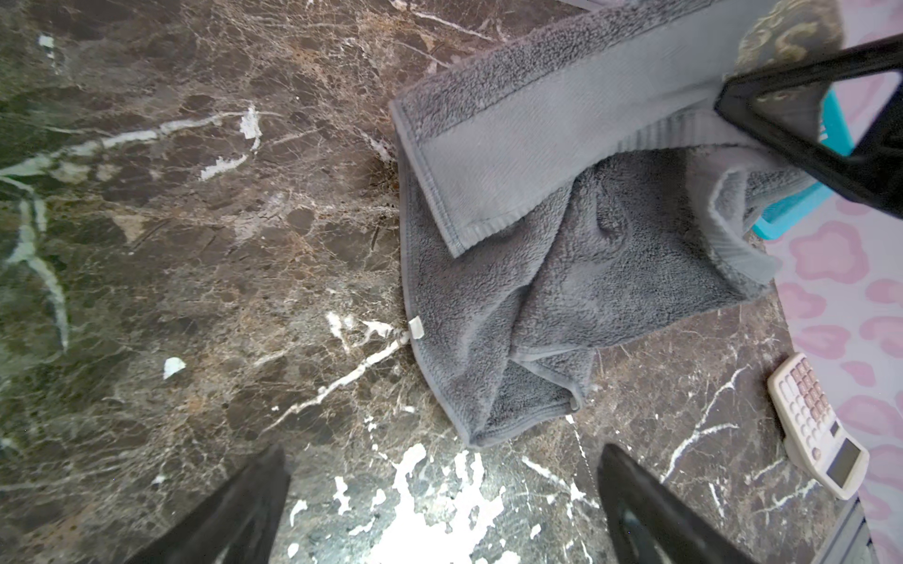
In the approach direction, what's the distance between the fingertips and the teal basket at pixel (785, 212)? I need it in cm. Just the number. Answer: 20.5
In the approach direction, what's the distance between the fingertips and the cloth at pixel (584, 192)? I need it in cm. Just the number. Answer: 14.3
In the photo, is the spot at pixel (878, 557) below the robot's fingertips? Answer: yes
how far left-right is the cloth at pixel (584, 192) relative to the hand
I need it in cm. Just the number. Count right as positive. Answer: +9.6
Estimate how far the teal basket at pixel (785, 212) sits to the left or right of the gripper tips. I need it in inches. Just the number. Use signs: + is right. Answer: +12.0
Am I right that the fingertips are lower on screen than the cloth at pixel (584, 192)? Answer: yes
